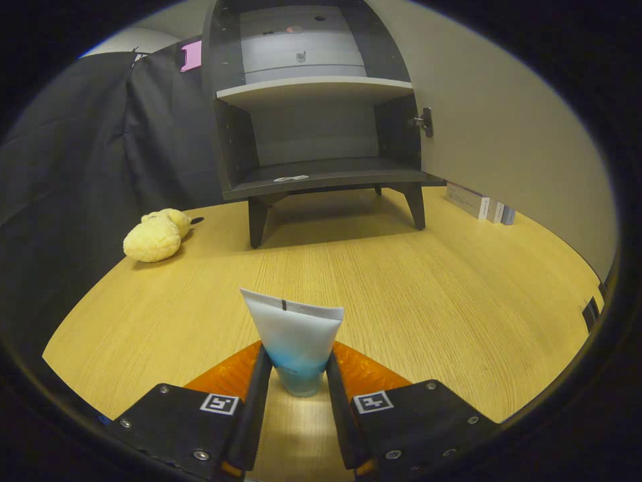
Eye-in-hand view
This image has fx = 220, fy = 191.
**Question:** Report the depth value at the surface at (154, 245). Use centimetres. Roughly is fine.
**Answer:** 32

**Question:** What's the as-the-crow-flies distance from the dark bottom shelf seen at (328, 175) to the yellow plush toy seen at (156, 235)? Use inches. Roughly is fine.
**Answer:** 13

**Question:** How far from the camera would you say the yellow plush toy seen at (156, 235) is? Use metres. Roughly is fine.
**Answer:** 0.32

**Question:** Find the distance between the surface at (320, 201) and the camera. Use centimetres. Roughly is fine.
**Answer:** 58

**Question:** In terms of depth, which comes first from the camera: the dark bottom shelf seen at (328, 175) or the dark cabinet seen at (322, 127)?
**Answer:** dark bottom shelf

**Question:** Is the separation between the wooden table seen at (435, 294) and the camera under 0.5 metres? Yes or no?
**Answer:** Yes

